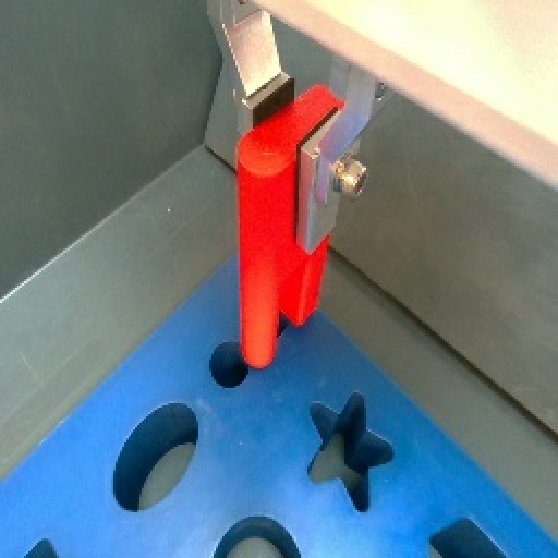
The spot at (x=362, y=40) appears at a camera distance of 72 mm.
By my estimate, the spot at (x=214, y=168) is 349 mm from the camera.
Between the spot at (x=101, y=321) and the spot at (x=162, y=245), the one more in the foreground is the spot at (x=101, y=321).
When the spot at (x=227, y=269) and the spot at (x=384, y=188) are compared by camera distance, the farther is the spot at (x=384, y=188).
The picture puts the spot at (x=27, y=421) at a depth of 220 mm.
